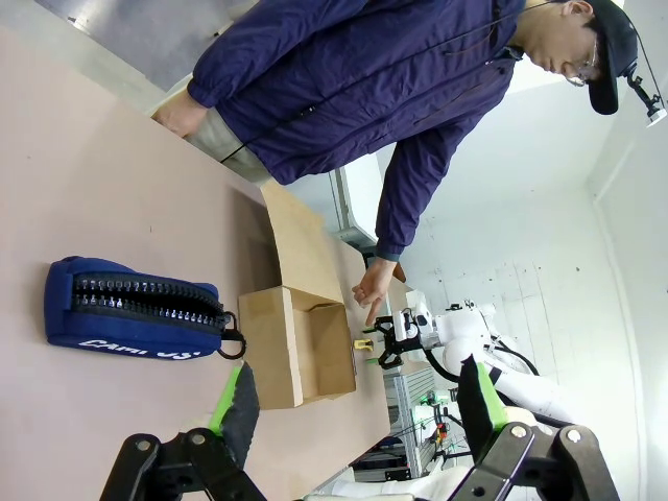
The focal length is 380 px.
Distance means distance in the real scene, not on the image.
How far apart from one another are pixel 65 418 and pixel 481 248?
136.62 inches

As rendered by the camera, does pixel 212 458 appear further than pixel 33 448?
No

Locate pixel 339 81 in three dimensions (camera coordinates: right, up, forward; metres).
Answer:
(0.009, 0.286, 0.576)

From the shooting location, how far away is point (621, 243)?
2.645m

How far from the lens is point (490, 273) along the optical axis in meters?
3.279

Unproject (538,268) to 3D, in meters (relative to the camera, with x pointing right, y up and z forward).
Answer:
(1.864, -0.114, 3.114)

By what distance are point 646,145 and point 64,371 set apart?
3.025 meters

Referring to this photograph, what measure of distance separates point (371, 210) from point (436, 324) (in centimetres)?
70.8

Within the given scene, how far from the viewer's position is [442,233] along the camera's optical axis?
11.423ft

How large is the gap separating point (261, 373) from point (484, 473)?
506 mm

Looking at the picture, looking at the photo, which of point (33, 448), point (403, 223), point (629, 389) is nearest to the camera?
point (33, 448)

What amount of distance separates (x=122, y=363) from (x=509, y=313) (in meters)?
3.375

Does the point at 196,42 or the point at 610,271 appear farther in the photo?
the point at 610,271

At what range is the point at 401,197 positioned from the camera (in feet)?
2.849

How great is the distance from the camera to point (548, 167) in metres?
2.682

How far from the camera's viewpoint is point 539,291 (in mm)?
3089

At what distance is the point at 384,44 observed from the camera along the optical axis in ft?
1.708

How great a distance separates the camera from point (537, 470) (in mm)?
84

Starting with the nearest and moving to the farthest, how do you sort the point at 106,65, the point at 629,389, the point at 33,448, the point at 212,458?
the point at 212,458, the point at 33,448, the point at 106,65, the point at 629,389

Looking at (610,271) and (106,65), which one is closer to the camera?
(106,65)

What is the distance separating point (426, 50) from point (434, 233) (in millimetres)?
3071

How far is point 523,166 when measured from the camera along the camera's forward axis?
8.695 ft

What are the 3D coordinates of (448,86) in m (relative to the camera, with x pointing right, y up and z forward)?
(0.209, 0.311, 0.622)
